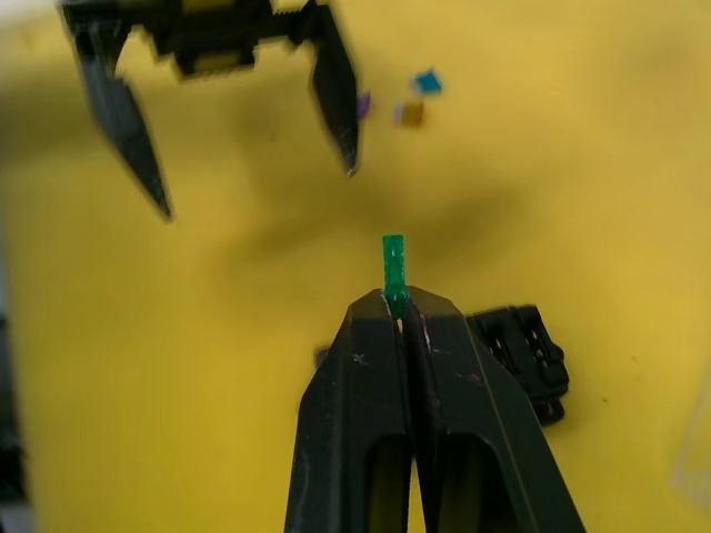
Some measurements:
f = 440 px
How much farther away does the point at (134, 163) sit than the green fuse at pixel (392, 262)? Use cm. 6.6
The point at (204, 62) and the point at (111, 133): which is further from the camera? point at (204, 62)
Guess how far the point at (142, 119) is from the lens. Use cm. 16.1
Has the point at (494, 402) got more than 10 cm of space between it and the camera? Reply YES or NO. NO.
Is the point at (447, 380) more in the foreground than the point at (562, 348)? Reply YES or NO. YES.
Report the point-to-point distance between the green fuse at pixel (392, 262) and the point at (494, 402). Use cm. 3.9
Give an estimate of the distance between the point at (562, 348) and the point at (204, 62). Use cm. 19.7
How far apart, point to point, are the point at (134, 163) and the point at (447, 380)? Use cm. 14.4
